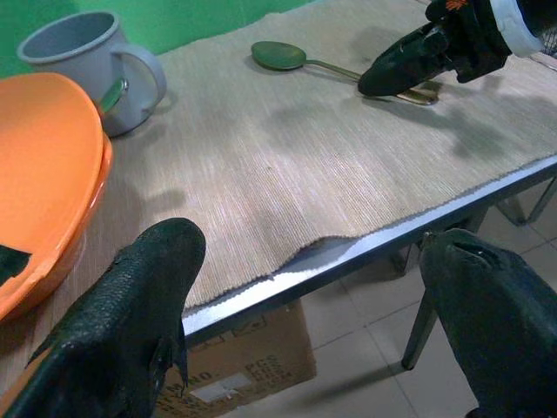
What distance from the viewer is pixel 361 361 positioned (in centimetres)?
77.3

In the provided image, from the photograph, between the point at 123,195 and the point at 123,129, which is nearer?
the point at 123,195

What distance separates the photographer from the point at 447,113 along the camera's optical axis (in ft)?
0.844

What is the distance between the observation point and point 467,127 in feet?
0.805

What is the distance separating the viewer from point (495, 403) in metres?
0.070

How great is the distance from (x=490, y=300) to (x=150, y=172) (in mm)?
245

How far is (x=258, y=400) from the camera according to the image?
2.449 feet

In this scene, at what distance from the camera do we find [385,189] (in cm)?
22.0

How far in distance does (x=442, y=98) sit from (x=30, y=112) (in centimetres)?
29.2

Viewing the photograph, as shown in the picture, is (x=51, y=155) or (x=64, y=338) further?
(x=51, y=155)

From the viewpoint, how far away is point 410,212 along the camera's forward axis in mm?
207

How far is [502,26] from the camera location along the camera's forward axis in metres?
0.187

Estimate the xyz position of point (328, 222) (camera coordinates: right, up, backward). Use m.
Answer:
(0.028, -0.006, -0.210)

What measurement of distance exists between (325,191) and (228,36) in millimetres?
262

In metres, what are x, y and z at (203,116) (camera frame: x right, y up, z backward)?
(-0.067, 0.083, -0.299)

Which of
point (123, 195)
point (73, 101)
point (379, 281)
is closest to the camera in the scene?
point (73, 101)

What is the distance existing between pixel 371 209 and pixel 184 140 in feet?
0.528

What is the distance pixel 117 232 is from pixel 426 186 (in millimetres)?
203

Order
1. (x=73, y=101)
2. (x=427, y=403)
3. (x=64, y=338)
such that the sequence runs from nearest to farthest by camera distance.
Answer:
1. (x=64, y=338)
2. (x=73, y=101)
3. (x=427, y=403)

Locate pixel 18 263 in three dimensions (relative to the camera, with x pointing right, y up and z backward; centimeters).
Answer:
(-11.1, -2.1, -14.7)

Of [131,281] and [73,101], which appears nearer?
[131,281]

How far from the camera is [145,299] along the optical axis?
2.58 inches

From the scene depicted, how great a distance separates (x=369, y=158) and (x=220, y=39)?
0.252 metres
